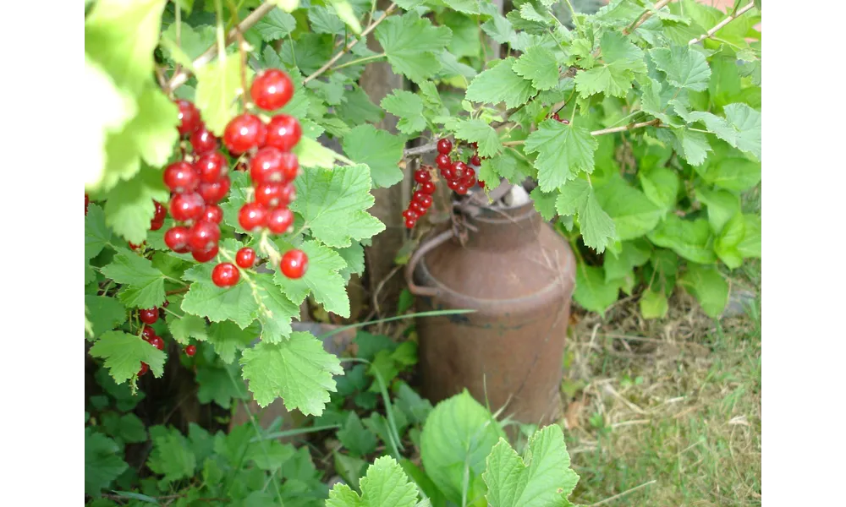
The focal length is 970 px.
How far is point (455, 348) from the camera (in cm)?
176.1
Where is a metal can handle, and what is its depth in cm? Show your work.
Location: (417, 258)
Endpoints: (412, 293), (450, 227)
Span in pixels = √((450 − 412)² + (293 − 227)²) = 76 px
Real span ≈ 13.4 cm
Depth = focal length × real span / span in pixels = 970 × 13.4 / 76 = 171.0 cm
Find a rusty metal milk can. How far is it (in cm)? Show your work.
Location: (502, 316)
Endpoints: (488, 208), (503, 416)
Span in pixels = √((503 − 488)² + (416 − 208)²) = 209 px
Real span ≈ 37.3 cm
Depth = focal length × real span / span in pixels = 970 × 37.3 / 209 = 173.1 cm
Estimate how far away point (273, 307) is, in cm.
98.4
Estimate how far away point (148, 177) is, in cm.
80.8
